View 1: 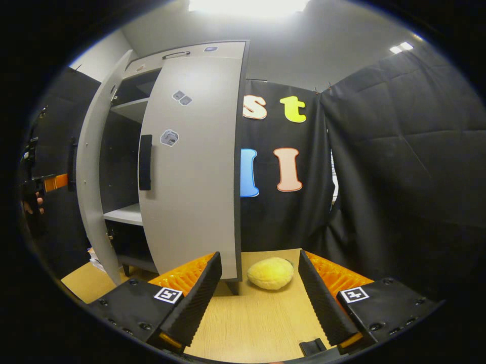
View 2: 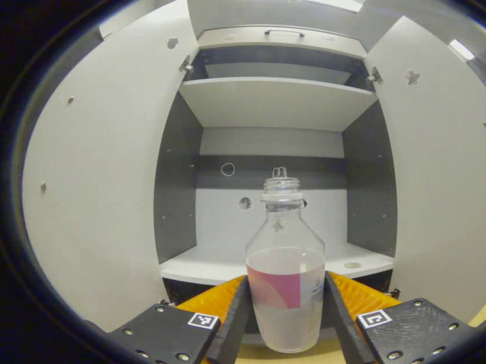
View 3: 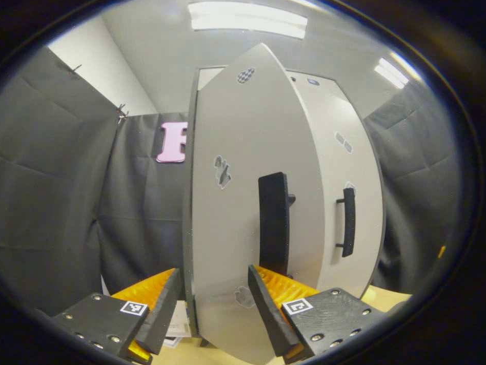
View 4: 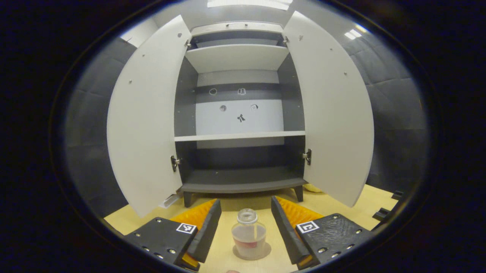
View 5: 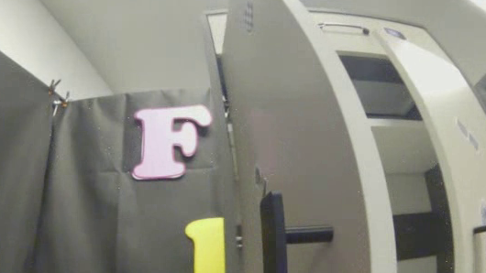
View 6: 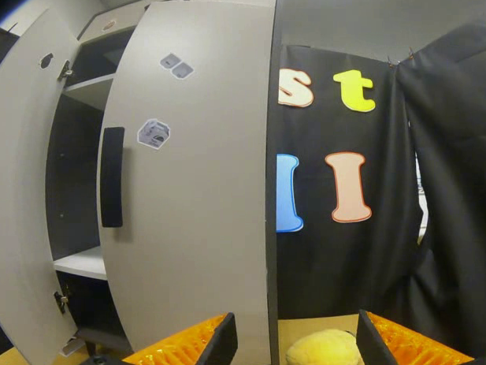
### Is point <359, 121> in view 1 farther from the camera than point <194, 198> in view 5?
no

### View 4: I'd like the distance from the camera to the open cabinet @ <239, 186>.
~397 mm

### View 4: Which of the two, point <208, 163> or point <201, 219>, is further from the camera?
point <208, 163>

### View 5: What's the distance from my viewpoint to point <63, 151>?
~940 mm

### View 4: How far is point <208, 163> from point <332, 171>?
~552 mm

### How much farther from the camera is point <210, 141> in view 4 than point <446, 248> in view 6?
214 mm

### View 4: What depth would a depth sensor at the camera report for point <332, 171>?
~248 mm

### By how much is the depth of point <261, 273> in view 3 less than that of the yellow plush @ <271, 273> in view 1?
194 mm

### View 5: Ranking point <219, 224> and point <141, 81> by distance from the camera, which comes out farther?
point <141, 81>

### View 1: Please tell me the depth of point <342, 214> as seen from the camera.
~507 mm

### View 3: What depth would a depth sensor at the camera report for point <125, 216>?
~673 mm

